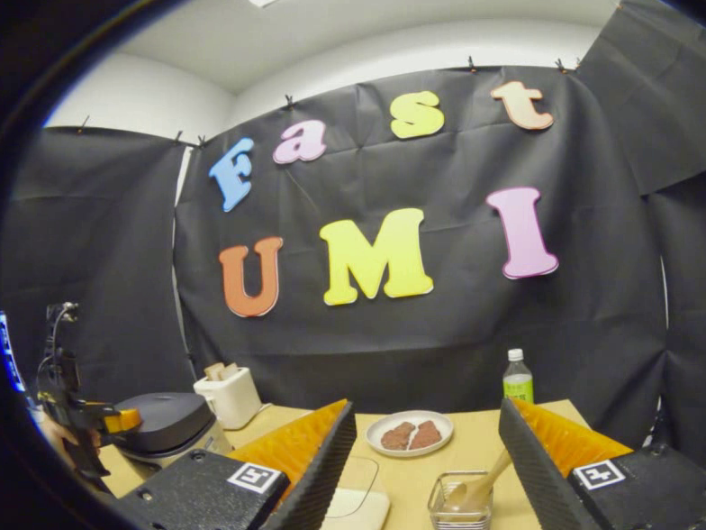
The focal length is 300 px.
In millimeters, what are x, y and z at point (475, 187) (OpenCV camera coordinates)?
(361, -280, 800)

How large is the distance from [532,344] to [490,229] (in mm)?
397

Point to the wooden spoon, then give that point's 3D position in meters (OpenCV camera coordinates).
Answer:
[485,483], at (0.133, 0.283, 0.213)

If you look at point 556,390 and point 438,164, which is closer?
point 556,390

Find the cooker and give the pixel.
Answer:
(165, 415)

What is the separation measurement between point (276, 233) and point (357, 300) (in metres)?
0.419

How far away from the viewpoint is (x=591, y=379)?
0.557 meters

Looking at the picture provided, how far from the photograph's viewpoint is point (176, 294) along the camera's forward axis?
1057mm

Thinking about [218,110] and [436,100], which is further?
[218,110]

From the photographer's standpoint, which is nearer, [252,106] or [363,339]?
[363,339]

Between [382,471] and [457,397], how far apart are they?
40.0cm

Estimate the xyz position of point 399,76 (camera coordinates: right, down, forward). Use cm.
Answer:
(12.8, -92.1, 97.8)

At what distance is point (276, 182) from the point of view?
3.563ft

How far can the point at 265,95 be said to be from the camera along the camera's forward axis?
1304mm

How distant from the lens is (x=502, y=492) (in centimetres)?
26.1

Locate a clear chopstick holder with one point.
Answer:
(459, 509)

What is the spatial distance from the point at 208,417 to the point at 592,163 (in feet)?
4.155

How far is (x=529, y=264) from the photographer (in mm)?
690

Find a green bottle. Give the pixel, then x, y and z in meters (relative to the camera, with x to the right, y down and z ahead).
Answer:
[516,380], at (0.301, 0.249, 0.443)

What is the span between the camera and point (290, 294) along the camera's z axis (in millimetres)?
969

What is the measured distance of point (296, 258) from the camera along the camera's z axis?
98.8 centimetres
